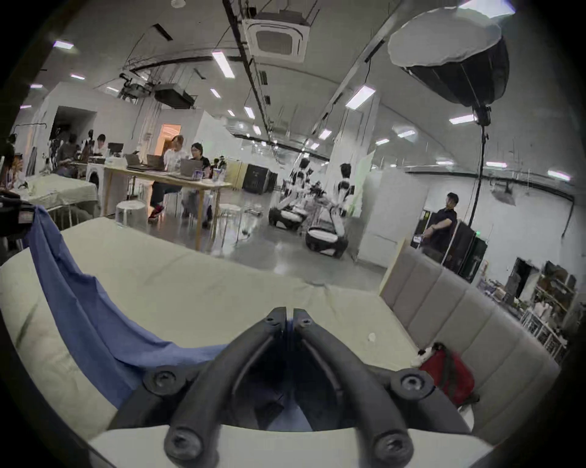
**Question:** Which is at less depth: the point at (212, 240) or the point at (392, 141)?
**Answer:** The point at (212, 240).

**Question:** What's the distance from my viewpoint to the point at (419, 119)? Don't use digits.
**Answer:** Four hundred twenty-four centimetres.

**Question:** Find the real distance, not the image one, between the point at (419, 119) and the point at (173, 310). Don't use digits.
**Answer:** Seven hundred sixty-two centimetres.

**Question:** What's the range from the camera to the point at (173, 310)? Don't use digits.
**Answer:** Forty-four centimetres.

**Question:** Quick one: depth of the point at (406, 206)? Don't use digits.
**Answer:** Two hundred sixty centimetres.

